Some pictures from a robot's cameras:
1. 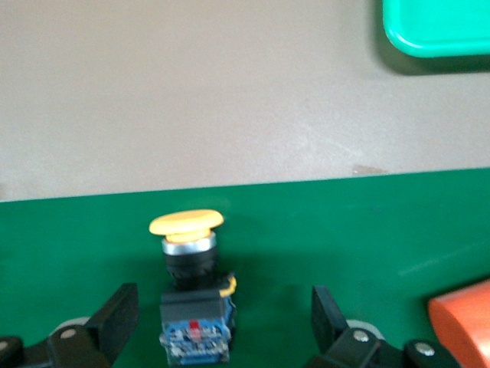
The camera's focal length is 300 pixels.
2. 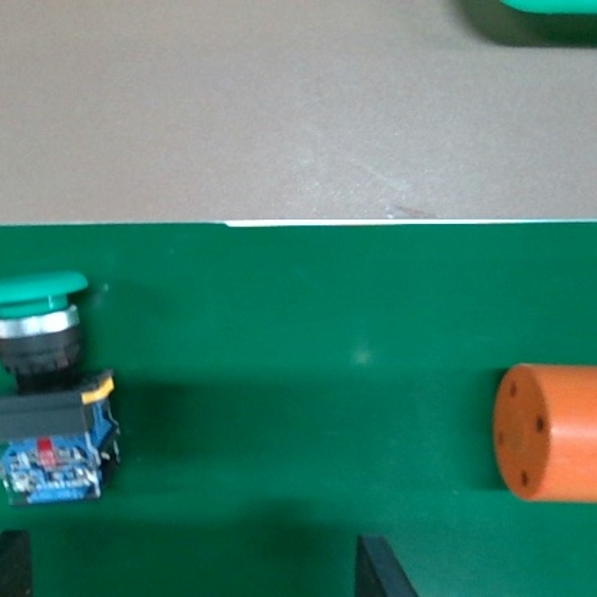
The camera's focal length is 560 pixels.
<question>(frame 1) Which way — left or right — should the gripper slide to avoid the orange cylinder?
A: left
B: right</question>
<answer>A</answer>
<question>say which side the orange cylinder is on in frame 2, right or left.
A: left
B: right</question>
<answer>B</answer>
